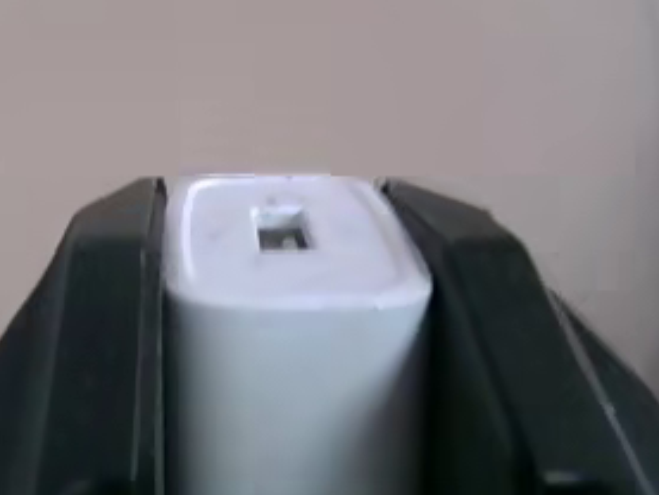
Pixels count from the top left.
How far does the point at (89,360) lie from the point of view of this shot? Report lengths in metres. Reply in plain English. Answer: The camera is separated from the point at (89,360) by 0.064 meters.
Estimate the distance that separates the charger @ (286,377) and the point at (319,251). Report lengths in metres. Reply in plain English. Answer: The distance from the charger @ (286,377) to the point at (319,251) is 0.012 meters.
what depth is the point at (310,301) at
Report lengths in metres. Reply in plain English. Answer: The point at (310,301) is at a depth of 0.071 meters.
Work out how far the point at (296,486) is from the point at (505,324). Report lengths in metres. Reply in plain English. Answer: The distance from the point at (296,486) to the point at (505,324) is 0.020 meters.
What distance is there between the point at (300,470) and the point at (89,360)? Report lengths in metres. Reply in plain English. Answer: The vector from the point at (300,470) to the point at (89,360) has a length of 0.020 meters.
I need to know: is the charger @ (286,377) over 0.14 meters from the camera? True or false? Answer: False.
